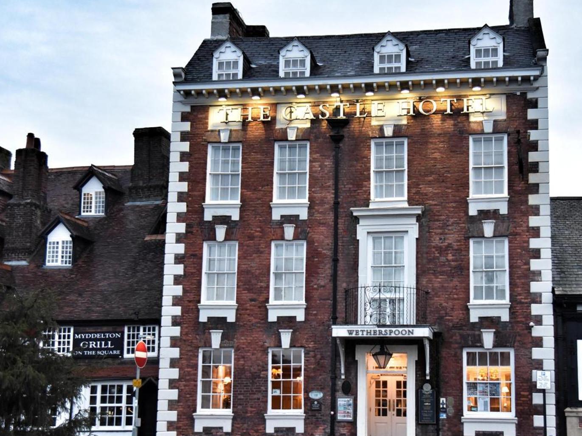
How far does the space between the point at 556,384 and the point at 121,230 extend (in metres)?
16.2

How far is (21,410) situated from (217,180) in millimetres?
10786

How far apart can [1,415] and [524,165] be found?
15188 millimetres

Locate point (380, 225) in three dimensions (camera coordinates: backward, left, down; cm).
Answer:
(-2564, -258, 22)

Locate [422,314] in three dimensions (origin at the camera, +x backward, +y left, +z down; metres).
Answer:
(-24.82, -3.68, 2.71)

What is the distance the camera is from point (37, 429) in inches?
712

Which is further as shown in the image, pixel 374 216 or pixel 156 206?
pixel 156 206

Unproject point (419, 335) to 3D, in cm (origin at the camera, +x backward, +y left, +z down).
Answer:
(-2341, -338, 310)

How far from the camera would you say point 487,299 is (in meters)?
24.7

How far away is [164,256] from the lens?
29.7 meters

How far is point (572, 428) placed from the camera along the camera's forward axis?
23.7 metres

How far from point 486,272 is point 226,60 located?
407 inches

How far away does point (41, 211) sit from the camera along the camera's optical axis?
109ft

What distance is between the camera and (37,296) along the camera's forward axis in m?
19.0

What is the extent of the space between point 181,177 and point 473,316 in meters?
9.69

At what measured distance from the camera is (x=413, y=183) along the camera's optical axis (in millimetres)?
25871

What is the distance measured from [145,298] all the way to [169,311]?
2.60m

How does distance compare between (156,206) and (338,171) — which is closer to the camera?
(338,171)

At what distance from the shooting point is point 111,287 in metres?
29.9

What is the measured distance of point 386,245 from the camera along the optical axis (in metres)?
25.6
